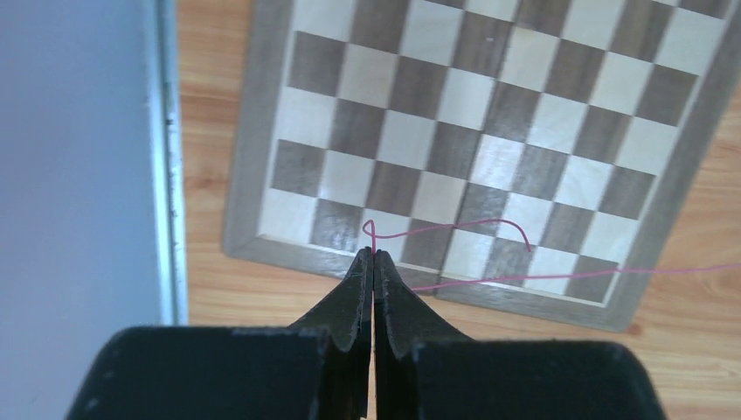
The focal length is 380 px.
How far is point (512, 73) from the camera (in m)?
0.218
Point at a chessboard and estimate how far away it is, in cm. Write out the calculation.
Pixel: (440, 111)
Edges: (237, 143), (709, 143)
Apparent size = 709 - 237 = 472 px
True size ≈ 29.2 cm
Depth = focal length · true size / apparent size = 380 · 29.2 / 472 = 23.5 cm
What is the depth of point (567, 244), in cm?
24.8
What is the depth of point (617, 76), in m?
0.221
